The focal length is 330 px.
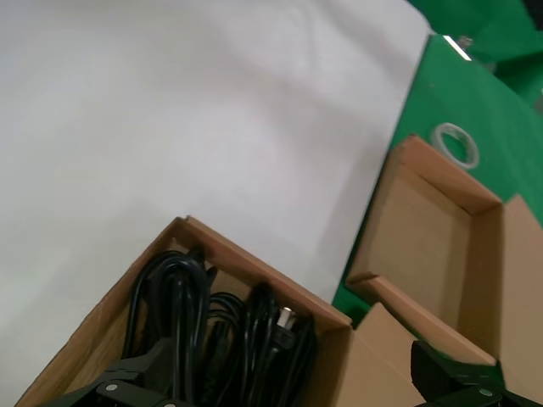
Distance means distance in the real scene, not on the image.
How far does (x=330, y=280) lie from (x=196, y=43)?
34.8cm

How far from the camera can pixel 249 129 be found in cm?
41.6

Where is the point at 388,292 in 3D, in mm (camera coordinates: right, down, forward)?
(119, 91, 344)

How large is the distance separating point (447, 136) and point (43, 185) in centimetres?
60.7

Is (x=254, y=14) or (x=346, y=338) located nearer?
(x=346, y=338)

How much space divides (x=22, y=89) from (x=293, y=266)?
32.7cm

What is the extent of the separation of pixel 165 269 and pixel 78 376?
10.3 cm

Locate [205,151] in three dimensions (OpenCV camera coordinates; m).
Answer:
(-0.077, -0.062, 0.378)

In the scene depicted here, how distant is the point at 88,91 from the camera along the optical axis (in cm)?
35.0

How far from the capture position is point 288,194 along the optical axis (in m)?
0.40

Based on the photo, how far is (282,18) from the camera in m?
0.53

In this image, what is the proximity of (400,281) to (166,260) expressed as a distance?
290 mm

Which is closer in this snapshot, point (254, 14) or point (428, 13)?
point (254, 14)

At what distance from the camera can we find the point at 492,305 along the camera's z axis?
1.353 ft

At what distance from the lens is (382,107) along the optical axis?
54.6 centimetres

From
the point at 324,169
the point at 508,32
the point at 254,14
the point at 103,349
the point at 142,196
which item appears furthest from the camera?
the point at 508,32

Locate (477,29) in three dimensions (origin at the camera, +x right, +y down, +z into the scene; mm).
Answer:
(746, -646, 1203)

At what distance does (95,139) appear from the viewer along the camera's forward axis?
33.2 cm

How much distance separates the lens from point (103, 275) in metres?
0.29

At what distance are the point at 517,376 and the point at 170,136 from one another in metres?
0.48

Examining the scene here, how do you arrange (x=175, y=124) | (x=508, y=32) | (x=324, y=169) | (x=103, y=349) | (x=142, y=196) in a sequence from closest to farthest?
(x=103, y=349) < (x=142, y=196) < (x=175, y=124) < (x=324, y=169) < (x=508, y=32)

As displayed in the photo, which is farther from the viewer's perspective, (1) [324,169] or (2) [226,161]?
(1) [324,169]

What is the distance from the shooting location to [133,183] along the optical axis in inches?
12.99
